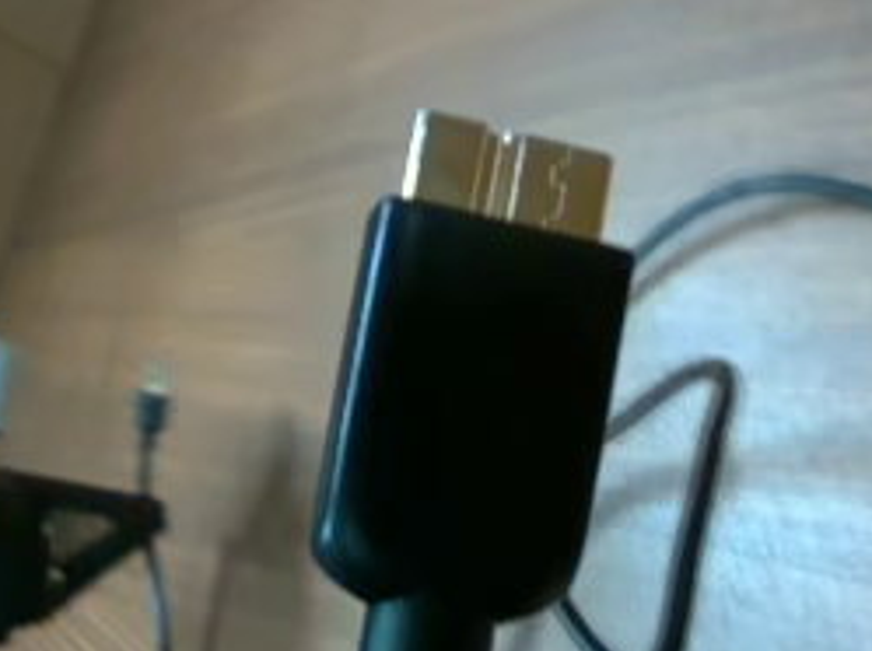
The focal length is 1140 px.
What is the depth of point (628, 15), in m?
0.46
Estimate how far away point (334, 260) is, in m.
0.56
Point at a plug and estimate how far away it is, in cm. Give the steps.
Location: (492, 281)
Opposite edges: (346, 347), (612, 393)
Size in the image = √((612 - 346)² + (393 - 347)²) = 270 px
Real size ≈ 2.0 cm
Depth = focal length · real size / size in the image = 1140 · 2.0 / 270 = 8.4 cm
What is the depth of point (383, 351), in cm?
8.1
